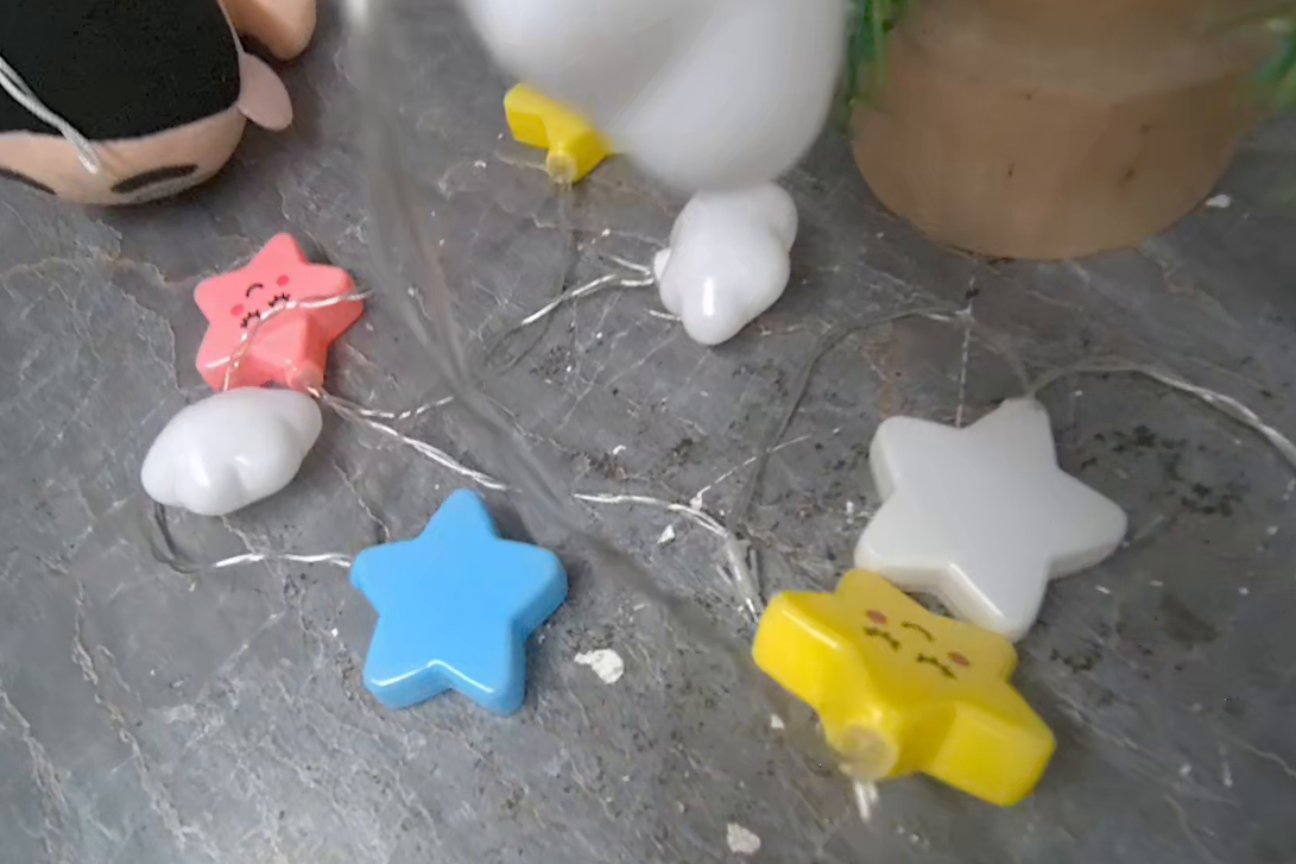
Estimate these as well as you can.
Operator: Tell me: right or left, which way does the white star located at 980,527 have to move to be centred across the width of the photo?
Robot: Left.
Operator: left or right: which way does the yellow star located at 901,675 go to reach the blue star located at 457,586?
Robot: Left.
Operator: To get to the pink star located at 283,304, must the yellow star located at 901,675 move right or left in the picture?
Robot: Left.
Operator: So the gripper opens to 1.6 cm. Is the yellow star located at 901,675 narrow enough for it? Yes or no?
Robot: No.
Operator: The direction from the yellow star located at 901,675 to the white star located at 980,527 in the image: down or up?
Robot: Up.
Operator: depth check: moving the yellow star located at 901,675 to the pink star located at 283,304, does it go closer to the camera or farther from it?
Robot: Farther.
